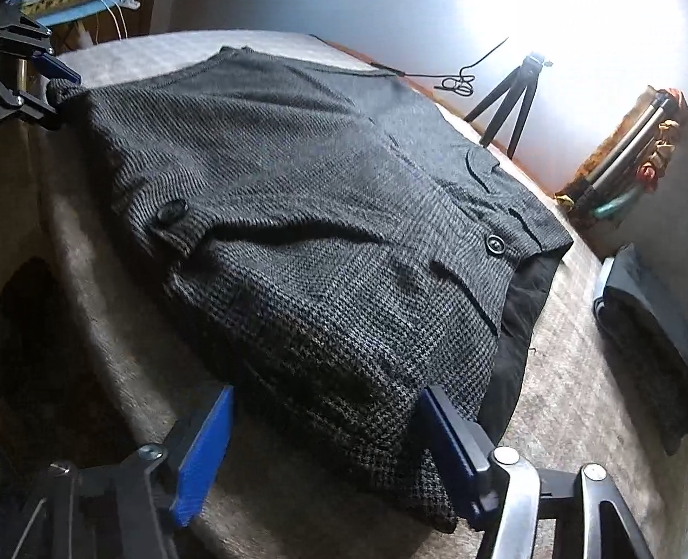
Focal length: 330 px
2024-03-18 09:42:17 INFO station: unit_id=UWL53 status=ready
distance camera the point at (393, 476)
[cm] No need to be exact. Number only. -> 9
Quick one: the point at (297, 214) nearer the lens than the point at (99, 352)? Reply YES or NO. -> NO
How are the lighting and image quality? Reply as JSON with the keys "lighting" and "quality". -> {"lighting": "uneven, bright at the upper right and dark at the lower left", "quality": "slightly soft, with wide-angle distortion"}
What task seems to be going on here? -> Handling or folding a garment
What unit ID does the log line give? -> The unit ID in the log line is UWL53.
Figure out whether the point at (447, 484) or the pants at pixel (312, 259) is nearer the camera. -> point at (447, 484)
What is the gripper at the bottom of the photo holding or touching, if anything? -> Nothing clearly gripped; its jaws are open
